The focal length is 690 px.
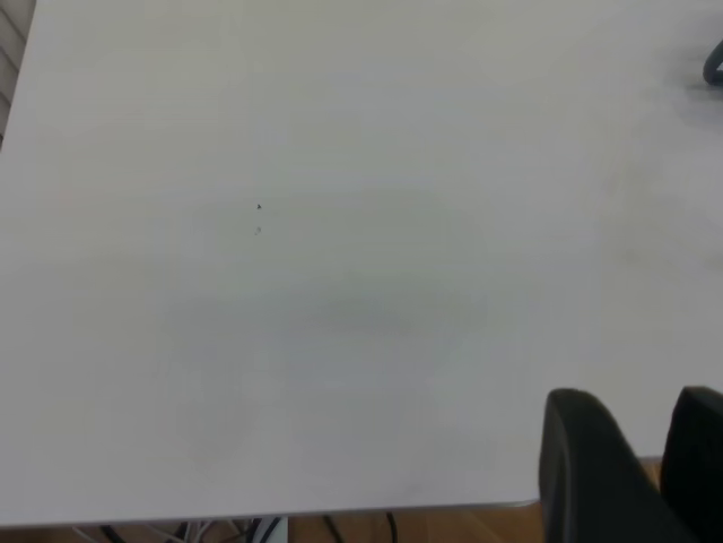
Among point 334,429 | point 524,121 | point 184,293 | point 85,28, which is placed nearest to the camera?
point 334,429

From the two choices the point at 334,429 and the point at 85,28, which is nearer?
the point at 334,429

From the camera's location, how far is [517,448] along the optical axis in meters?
0.45

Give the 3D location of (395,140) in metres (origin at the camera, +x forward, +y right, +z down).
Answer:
(0.563, 0.022, -0.113)

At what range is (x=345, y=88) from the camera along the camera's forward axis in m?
0.59

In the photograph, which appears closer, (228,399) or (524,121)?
(228,399)

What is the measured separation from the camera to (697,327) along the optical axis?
1.604 ft

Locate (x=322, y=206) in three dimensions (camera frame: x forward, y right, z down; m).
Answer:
(0.537, -0.036, -0.057)

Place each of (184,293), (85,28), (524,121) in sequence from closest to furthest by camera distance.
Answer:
(184,293)
(524,121)
(85,28)

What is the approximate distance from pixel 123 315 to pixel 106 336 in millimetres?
19

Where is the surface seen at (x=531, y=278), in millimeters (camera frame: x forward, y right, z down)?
(507, 119, -1)

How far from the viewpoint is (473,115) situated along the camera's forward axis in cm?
57.2

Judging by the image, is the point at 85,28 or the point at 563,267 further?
the point at 85,28

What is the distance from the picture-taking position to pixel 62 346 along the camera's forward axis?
49.1cm

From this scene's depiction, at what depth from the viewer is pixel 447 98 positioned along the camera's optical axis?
58.0 cm

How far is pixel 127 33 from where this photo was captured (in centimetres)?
61.6

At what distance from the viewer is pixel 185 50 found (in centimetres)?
60.7

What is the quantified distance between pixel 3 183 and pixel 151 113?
0.417ft

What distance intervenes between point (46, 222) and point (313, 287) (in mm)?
213

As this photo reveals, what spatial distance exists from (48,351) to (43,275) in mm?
61

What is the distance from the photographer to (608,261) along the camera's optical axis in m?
0.51

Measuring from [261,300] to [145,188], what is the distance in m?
0.14

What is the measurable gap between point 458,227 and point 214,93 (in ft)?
0.78
